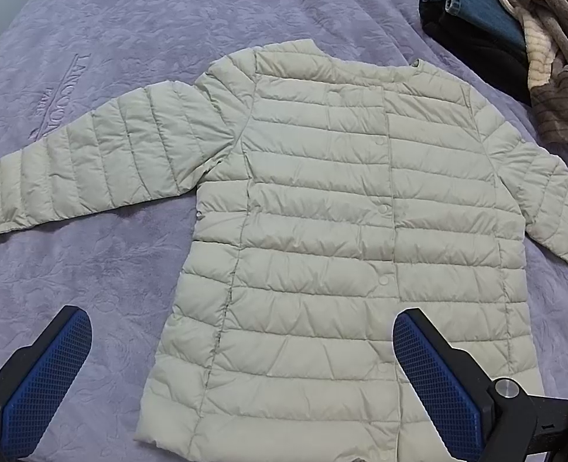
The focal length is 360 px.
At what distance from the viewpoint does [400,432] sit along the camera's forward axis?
0.25 meters

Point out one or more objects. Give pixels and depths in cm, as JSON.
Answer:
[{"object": "cream quilted jacket", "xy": [331, 251], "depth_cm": 35.4}]

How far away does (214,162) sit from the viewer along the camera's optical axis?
0.39 meters

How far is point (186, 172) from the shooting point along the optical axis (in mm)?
381

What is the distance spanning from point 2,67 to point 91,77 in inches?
8.41

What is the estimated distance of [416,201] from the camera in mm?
372

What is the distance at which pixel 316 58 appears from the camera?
45.2 cm

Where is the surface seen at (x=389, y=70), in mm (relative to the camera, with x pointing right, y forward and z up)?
(158, 467, 226)

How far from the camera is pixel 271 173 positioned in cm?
38.4

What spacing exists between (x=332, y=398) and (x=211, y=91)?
359 millimetres

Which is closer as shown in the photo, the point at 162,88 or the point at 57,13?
the point at 162,88

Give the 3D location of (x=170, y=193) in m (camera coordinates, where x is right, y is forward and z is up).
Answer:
(-0.123, 0.376, 0.041)

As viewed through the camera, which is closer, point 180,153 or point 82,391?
point 82,391

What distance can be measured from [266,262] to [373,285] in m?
0.10

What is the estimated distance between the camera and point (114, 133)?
0.39m

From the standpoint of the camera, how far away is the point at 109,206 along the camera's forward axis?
370 mm

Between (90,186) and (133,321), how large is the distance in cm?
17.1
